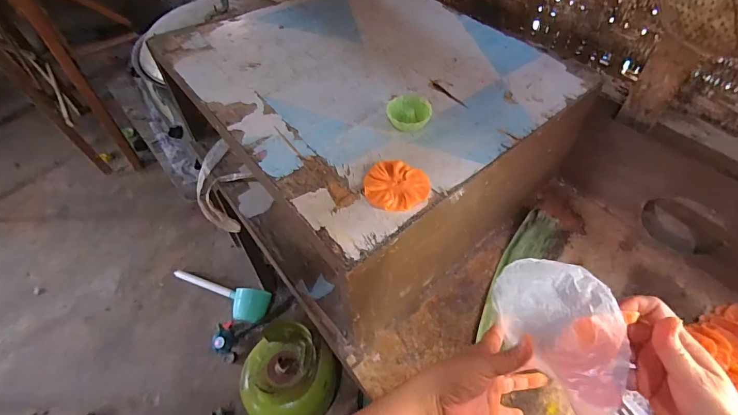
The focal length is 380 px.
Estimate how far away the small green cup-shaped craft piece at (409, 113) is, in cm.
53.8
